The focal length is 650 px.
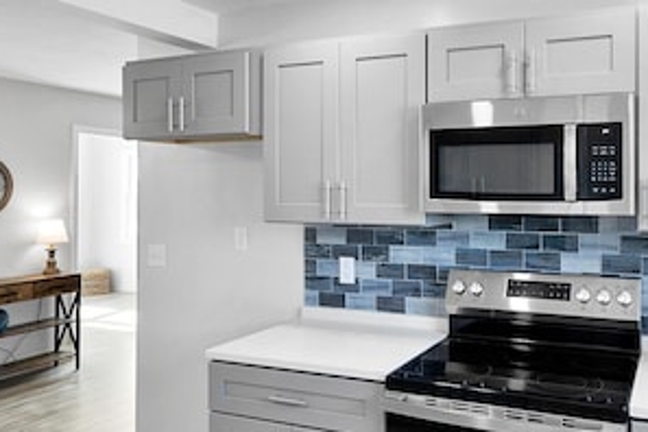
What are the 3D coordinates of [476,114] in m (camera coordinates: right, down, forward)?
(0.54, -0.36, 2.22)

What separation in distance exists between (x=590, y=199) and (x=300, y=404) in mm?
1217

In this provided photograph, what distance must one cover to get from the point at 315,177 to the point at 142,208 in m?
1.30

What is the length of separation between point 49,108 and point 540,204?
16.3ft

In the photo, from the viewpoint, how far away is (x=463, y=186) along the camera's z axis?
7.47 ft

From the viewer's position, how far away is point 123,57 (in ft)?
14.9

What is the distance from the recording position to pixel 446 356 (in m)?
2.32

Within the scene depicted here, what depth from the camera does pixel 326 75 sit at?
102 inches

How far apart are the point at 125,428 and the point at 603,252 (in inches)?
130

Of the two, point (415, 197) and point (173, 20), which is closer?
point (415, 197)

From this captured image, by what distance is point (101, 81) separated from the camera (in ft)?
18.3

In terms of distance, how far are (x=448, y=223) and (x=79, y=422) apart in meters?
3.14

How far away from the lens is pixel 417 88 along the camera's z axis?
2.38 metres

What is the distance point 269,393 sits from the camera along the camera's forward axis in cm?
241

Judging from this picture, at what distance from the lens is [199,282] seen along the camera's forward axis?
11.3 ft

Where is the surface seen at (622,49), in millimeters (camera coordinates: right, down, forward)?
(976, -547, 1966)

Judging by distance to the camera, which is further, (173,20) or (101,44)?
(101,44)

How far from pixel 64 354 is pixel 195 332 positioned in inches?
112

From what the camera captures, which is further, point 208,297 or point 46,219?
point 46,219

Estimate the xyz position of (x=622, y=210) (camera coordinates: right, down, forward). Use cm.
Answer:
(97, -2, 197)

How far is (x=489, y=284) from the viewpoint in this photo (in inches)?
98.4

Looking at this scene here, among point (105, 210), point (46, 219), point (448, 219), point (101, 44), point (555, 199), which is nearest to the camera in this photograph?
point (555, 199)

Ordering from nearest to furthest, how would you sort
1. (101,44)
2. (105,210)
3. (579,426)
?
(579,426)
(101,44)
(105,210)
